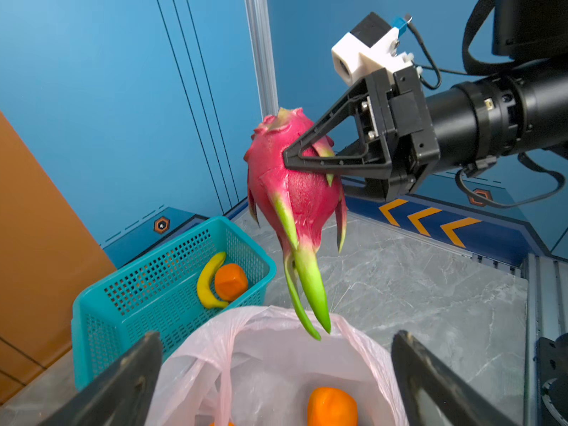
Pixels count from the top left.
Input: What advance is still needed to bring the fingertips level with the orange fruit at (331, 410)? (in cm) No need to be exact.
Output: Around 12 cm to go.
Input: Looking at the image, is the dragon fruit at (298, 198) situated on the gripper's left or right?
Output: Right, I think.
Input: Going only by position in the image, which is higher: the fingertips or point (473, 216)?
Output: In the image, point (473, 216) appears higher than the fingertips.
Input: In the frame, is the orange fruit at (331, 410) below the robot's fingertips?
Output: Yes.
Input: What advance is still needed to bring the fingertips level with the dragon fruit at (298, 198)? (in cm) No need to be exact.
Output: About 12 cm along the axis.
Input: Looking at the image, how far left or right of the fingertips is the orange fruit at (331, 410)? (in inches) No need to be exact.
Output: Best guess: 3 in right.
